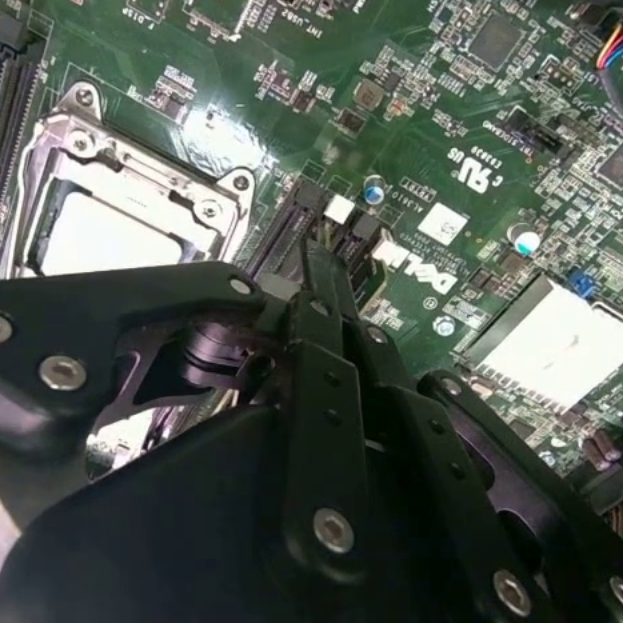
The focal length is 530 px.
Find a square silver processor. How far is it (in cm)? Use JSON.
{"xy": [554, 346], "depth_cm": 19.1}
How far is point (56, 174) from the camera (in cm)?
17.5
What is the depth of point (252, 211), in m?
0.18
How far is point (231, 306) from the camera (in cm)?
11.3
